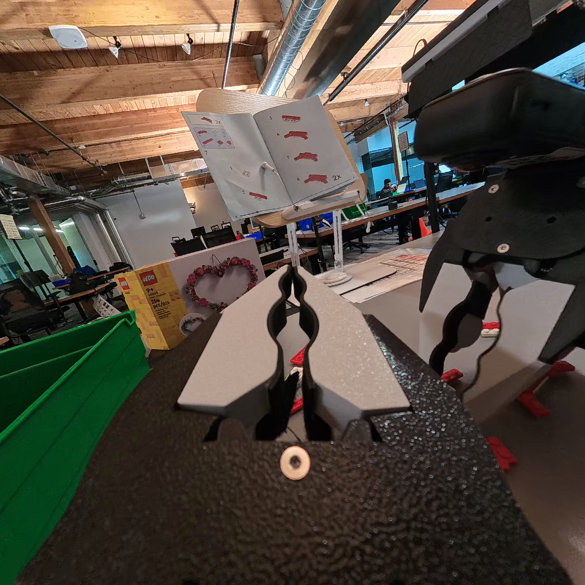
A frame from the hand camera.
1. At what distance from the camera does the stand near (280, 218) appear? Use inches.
16.1 inches.
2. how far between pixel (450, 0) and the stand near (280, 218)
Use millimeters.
5564 millimeters.
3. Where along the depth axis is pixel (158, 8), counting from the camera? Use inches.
96.6 inches.
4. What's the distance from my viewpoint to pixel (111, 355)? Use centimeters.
21.1 centimeters.
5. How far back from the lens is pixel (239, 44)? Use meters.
3.551 meters.
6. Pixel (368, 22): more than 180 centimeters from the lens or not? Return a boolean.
True
